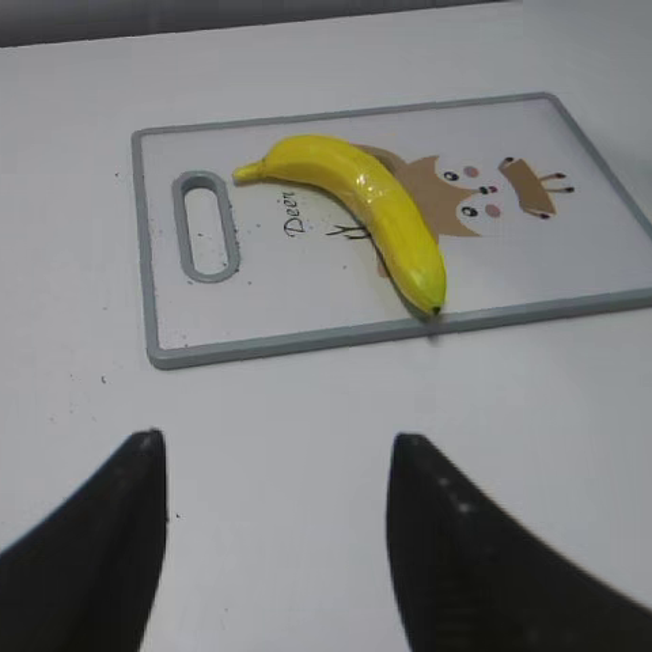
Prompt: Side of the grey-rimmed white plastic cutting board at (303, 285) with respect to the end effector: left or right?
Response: right

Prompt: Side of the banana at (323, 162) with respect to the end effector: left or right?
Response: right

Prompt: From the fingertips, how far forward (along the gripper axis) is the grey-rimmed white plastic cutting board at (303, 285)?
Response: 32.3 cm

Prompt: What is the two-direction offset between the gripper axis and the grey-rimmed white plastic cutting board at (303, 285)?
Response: 2.1 cm to the right / 7.1 cm down

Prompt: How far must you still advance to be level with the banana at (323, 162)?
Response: 38.6 cm

